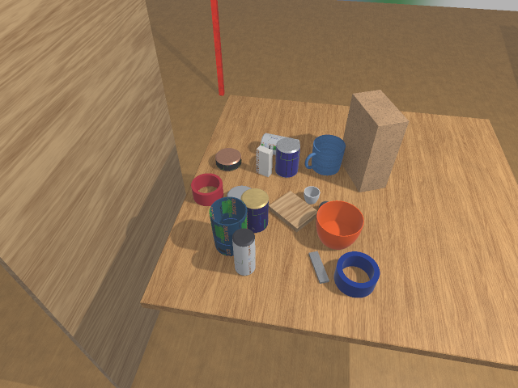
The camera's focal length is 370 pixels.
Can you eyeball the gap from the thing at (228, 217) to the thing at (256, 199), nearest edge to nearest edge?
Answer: ~10 millimetres
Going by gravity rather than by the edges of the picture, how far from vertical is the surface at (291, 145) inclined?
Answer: ~89 deg
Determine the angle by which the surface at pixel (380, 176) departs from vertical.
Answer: ~0 deg
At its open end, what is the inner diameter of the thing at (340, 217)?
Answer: ~118 millimetres
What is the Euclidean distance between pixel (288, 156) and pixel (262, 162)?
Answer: ~88 millimetres
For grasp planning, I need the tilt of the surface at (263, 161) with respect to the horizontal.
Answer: ~90 deg
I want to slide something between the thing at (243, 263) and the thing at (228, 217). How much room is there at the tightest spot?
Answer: ~15 millimetres
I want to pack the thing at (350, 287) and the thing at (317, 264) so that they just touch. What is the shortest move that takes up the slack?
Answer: ~14 millimetres
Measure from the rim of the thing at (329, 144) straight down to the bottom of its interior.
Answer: ~88 millimetres
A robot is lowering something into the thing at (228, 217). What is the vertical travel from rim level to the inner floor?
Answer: ~130 millimetres
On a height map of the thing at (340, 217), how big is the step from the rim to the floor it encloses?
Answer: ~71 millimetres
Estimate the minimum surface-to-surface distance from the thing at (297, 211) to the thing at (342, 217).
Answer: ~26 millimetres
